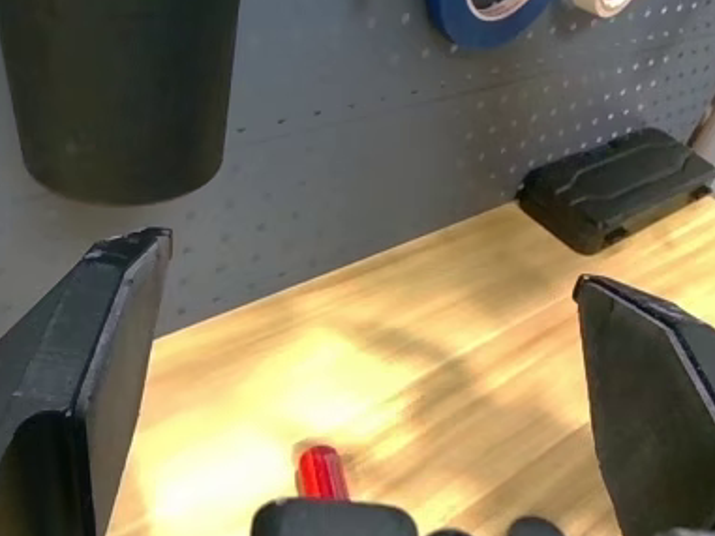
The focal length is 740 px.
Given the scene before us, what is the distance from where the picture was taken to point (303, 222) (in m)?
0.43

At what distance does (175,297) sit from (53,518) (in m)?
0.33

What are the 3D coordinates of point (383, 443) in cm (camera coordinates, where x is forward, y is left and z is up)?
(43.4, -1.4, -10.1)

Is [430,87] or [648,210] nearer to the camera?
[430,87]

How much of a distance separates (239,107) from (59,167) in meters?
0.15

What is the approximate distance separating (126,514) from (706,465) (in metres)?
0.35

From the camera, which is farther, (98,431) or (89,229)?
(89,229)

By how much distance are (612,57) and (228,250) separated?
1.121ft

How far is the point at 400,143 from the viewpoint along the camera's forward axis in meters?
0.45

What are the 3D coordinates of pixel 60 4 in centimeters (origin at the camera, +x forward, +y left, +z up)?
(17.3, 7.1, 6.3)

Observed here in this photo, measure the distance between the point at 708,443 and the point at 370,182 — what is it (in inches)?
14.79

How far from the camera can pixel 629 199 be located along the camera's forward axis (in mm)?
595

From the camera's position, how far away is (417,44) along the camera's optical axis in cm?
40.9

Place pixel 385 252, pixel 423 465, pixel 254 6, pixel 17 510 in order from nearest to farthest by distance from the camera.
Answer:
pixel 17 510
pixel 254 6
pixel 423 465
pixel 385 252

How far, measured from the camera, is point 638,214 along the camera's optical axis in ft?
1.95

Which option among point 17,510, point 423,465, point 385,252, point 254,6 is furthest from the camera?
point 385,252

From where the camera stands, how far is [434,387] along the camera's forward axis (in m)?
0.47

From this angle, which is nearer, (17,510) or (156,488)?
(17,510)

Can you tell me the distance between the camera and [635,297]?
0.11m

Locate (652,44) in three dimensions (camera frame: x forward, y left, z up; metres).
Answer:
(0.594, -0.234, 0.179)

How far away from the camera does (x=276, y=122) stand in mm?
373

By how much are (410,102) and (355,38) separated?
2.80 inches

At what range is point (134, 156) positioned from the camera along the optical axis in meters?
0.20
